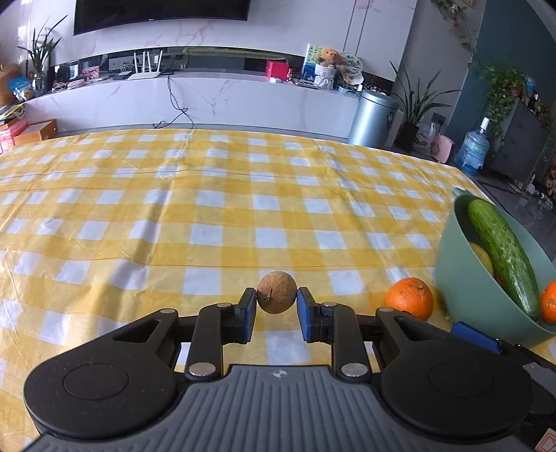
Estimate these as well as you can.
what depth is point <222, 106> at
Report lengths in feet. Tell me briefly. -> Somewhere near 4.7ft.
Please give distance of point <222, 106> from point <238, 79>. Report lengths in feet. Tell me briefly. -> I get 0.7ft.
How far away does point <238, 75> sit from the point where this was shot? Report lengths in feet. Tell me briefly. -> Around 4.6ft.
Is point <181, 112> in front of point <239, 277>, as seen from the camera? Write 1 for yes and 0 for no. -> 0
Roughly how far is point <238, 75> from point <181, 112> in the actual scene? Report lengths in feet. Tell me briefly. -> I'd say 1.4ft.
